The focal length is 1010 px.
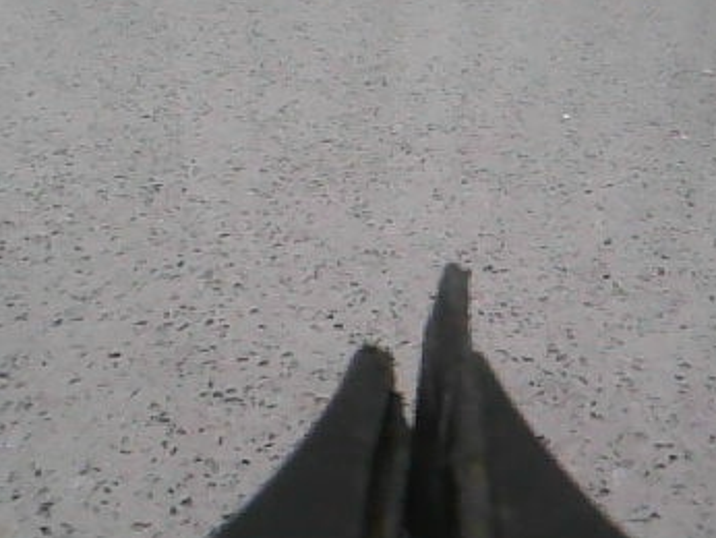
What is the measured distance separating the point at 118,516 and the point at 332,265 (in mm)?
101

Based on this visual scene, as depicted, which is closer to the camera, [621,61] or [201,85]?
[201,85]

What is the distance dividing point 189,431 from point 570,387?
8.8 centimetres

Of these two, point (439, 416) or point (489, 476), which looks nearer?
point (489, 476)

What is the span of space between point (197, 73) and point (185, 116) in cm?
4.6

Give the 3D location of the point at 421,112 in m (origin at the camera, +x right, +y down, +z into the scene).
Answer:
(0.024, -0.059, 0.381)

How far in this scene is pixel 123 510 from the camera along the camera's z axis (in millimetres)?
209

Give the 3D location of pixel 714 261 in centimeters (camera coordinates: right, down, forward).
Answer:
(10.4, -0.2, 29.2)

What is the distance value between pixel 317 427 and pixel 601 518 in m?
0.031

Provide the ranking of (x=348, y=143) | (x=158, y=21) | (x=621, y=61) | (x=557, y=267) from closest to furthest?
(x=557, y=267), (x=348, y=143), (x=621, y=61), (x=158, y=21)

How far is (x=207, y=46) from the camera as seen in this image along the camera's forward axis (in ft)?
1.437

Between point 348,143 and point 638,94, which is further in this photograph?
point 638,94

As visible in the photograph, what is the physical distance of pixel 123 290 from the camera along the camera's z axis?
10.84 inches

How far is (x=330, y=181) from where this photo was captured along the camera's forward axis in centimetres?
33.1

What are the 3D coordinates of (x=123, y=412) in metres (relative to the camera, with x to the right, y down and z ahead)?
(-0.052, 0.032, 0.233)

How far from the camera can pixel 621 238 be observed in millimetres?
301

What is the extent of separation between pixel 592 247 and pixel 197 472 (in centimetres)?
13.9

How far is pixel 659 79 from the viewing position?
1.370 ft

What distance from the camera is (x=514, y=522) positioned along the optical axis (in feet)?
0.265

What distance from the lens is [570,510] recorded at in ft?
0.275

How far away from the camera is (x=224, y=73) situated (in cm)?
41.2

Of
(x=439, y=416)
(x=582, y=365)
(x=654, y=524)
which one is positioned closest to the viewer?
(x=439, y=416)
